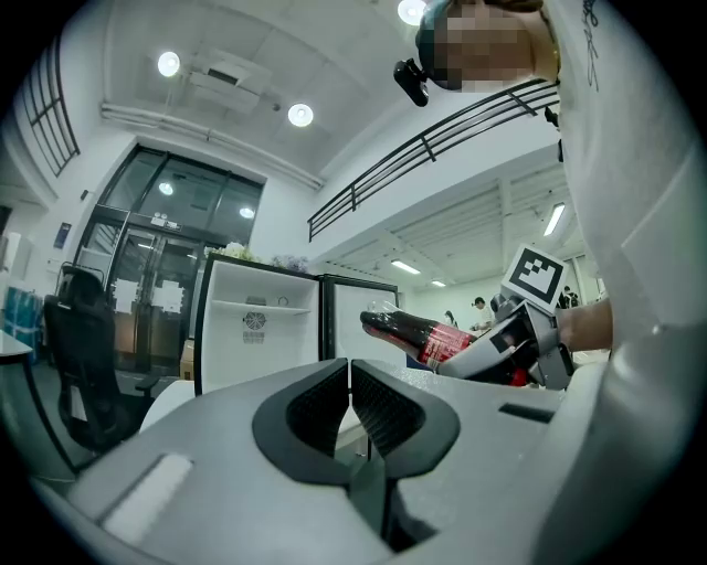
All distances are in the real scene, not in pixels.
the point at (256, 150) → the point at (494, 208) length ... 16.4 ft
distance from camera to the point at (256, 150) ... 9.9 ft
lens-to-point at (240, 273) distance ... 1.6 ft
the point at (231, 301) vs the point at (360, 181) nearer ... The point at (231, 301)
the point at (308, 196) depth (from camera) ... 14.0 ft
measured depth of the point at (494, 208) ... 6.9 ft
